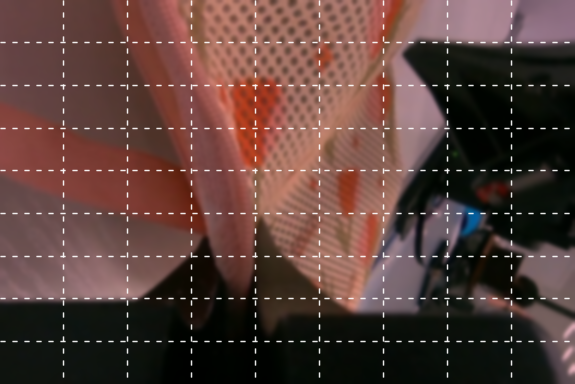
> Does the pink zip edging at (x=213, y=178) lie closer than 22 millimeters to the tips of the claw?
No.
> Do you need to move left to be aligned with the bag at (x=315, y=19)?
No.
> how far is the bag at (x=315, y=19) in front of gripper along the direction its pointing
About 39 millimeters.
